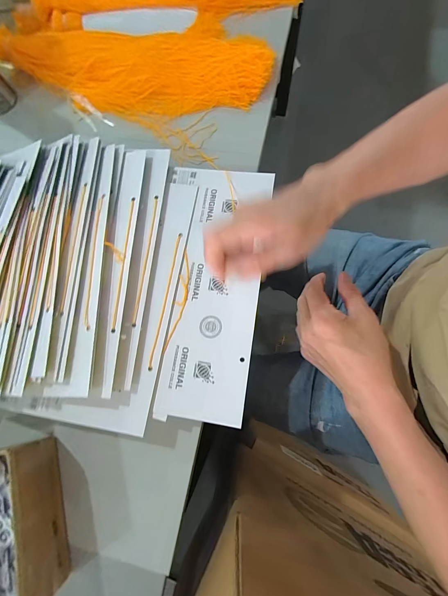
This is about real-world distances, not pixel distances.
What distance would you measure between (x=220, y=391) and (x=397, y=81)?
5.315 feet

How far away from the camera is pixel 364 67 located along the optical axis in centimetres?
122.5

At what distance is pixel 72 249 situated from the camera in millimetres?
359

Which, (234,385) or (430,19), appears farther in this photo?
(430,19)

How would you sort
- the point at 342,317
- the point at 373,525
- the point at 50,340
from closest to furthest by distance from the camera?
1. the point at 342,317
2. the point at 50,340
3. the point at 373,525

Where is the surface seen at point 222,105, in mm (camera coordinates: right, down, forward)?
(-2, -318, 457)

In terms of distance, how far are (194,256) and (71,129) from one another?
0.342m

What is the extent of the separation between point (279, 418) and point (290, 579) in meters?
0.233

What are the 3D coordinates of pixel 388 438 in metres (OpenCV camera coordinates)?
(0.155, 0.133, 0.262)

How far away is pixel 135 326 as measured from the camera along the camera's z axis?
1.136 feet

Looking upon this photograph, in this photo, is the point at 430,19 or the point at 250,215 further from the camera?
the point at 430,19

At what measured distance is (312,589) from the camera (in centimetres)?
29.2

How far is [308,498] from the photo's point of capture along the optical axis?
56.2cm

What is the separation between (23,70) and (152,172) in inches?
13.73

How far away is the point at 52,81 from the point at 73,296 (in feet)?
1.379

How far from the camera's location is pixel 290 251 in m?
0.241

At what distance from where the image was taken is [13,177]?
1.242 feet

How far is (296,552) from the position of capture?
0.342 meters

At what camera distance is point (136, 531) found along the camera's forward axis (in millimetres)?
335

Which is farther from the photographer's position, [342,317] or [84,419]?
[84,419]

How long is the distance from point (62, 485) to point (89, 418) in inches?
4.47

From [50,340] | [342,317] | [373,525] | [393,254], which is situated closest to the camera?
[342,317]

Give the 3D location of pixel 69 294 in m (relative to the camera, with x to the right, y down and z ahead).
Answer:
(-0.191, -0.004, 0.341)
